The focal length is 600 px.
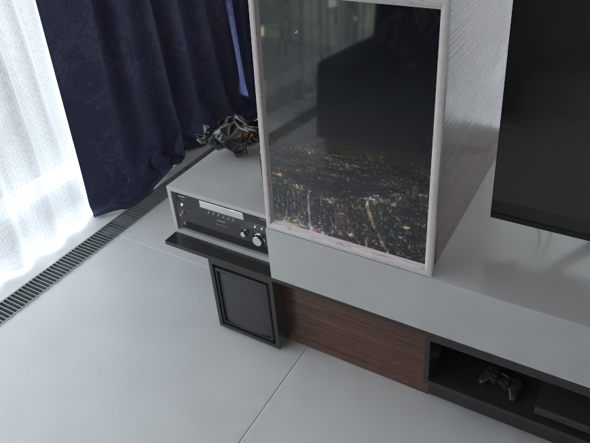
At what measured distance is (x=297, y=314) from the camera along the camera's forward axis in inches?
78.7

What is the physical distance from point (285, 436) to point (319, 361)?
28 cm

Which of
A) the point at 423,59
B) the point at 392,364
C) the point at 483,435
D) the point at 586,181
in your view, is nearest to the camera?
the point at 423,59

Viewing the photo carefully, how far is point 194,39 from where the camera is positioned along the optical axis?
3.03m

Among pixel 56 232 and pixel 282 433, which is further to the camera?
pixel 56 232

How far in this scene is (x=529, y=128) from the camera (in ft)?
4.56

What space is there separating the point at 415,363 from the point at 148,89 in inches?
71.6

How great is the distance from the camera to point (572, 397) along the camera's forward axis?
1.59 m

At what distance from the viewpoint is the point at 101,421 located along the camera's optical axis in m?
1.89

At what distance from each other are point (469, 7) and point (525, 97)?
25cm

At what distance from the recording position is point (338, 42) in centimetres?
134

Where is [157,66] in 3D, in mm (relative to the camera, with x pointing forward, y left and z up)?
(2781, 647, 729)

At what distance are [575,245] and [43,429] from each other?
1.62 metres

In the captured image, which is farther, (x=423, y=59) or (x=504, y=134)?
(x=504, y=134)

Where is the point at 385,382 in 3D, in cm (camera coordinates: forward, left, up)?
(192, -28, -50)

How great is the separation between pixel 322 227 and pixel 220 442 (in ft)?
2.26

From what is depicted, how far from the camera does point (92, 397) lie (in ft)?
6.46

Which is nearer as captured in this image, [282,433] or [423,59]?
[423,59]

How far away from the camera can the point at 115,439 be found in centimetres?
184

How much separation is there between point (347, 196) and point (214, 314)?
0.88 m

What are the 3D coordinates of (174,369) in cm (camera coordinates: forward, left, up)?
(203, 39, -48)

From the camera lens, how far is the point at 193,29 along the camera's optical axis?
9.83 feet

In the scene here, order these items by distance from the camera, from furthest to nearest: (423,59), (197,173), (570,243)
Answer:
(197,173) > (570,243) > (423,59)
